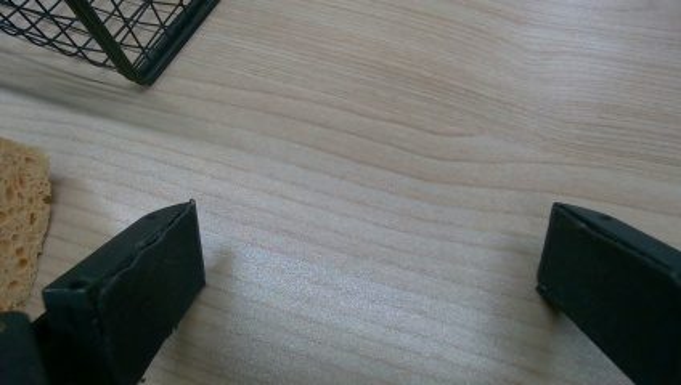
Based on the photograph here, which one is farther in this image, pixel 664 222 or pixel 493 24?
pixel 493 24

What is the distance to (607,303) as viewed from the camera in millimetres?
67

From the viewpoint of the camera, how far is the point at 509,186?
108 millimetres

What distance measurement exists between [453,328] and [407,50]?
0.331 ft

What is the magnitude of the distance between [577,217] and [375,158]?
0.189 feet

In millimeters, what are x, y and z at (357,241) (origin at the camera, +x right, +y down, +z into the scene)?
(5, 14, 100)

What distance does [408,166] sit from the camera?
0.111m

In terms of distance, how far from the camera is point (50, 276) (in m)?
0.096

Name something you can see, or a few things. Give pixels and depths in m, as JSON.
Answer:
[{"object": "sponge", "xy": [20, 217], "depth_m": 0.093}]

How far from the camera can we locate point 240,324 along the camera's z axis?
90 millimetres

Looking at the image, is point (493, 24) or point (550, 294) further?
point (493, 24)

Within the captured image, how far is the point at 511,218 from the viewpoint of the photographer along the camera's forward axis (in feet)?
0.338

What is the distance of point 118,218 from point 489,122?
0.402ft

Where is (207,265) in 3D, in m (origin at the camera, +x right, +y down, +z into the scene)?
(-0.037, 0.021, 0.097)

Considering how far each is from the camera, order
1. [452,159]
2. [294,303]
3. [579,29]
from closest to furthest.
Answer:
[294,303]
[452,159]
[579,29]

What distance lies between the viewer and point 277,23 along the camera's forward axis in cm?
14.3

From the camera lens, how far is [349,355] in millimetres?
86

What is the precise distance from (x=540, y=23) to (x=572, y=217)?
10.6cm
